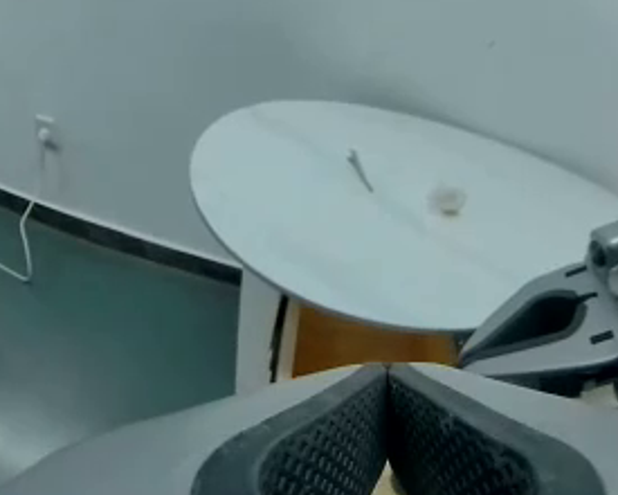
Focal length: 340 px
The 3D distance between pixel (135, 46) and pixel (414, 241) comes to 90.4 cm.
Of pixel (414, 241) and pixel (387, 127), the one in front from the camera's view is pixel (414, 241).
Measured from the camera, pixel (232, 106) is 85.8 cm away.
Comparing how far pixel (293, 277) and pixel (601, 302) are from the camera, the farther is pixel (293, 277).
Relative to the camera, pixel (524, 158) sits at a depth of 71.6 cm.
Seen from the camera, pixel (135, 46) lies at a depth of 79.9 cm.
